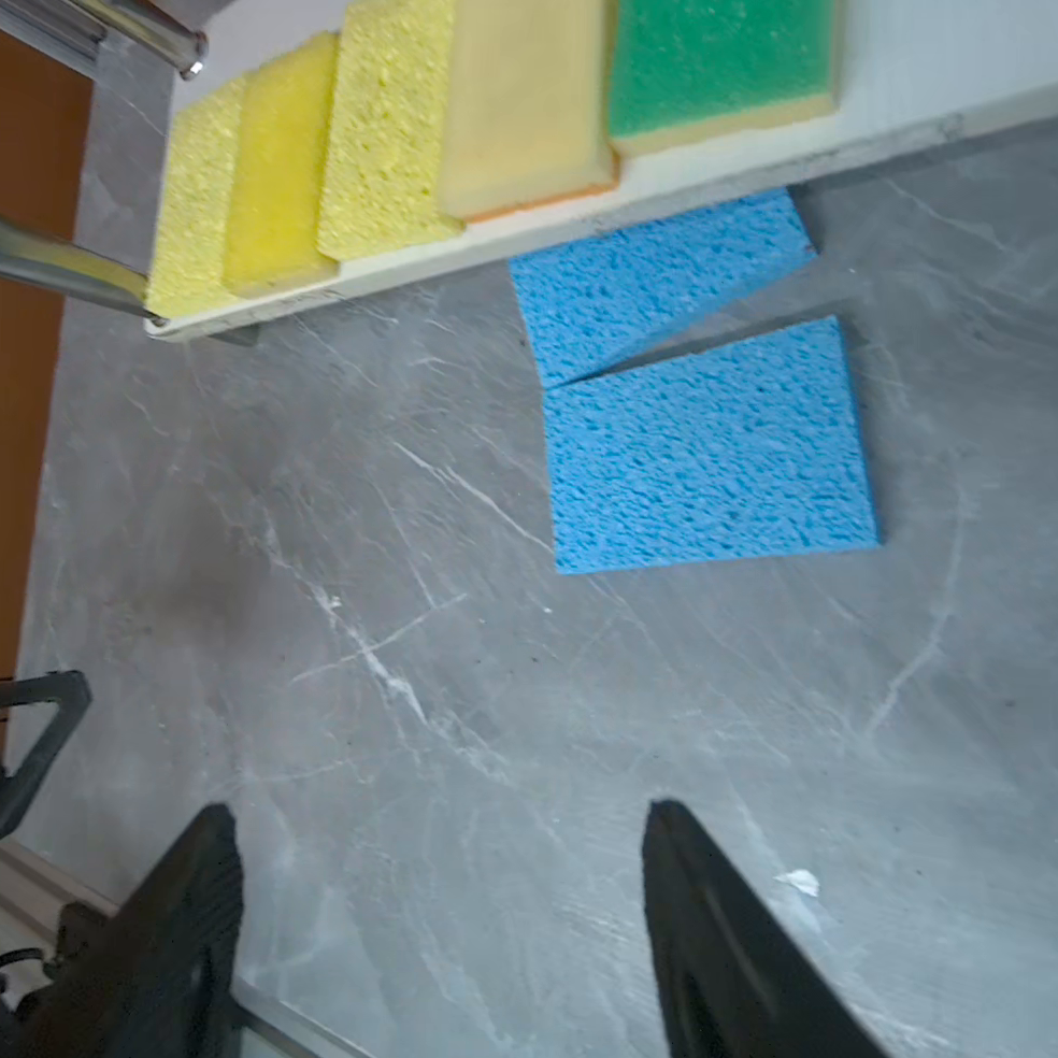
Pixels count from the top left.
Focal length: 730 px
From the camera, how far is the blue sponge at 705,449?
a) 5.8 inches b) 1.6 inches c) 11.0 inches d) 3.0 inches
c

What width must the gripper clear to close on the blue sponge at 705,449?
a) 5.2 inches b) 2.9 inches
b

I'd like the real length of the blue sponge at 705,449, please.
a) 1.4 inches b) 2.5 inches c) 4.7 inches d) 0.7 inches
c

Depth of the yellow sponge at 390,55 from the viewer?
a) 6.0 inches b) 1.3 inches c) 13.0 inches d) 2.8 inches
c

